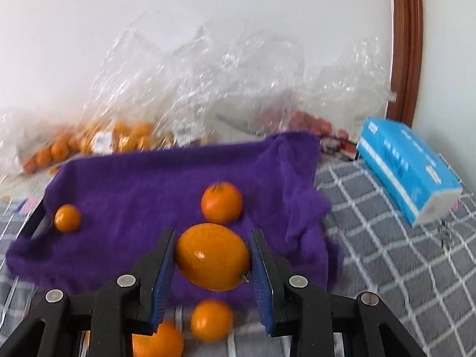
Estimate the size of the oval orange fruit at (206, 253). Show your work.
Physical size ~ 3.3 cm
Edges: (179, 236), (243, 276)
Size in the image = sqrt((243 - 179)**2 + (276 - 236)**2) = 75 px
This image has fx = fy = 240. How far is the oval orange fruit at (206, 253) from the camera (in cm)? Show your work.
Distance = focal length * physical size / size in the image = 240 * 3.3 / 75 = 10.6 cm
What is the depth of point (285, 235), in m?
0.227
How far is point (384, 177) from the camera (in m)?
0.255
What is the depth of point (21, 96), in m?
0.443
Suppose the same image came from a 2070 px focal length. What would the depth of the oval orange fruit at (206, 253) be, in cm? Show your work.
Distance = focal length * physical size / size in the image = 2070 * 3.3 / 75 = 91.1 cm
